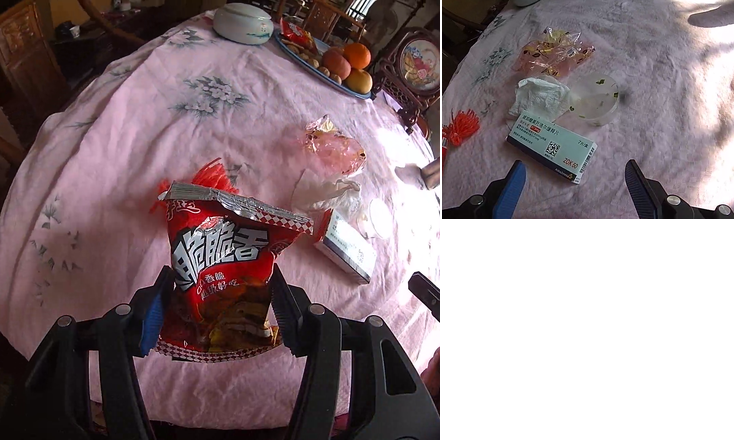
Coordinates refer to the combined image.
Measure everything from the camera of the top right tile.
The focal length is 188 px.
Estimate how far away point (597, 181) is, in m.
0.176
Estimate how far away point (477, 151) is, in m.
0.261
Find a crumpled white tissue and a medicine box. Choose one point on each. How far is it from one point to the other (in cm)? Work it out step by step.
Crumpled white tissue: at (540, 98), depth ≈ 22.3 cm
Medicine box: at (552, 144), depth ≈ 19.6 cm
Difference across the image ≈ 5.4 cm
Depth difference = 22.3 - 19.6 = 2.7 cm
Distance = √(difference across the image² + depth difference²) = √(5.4² + 2.7²) = 6.0 cm
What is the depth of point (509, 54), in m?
0.357
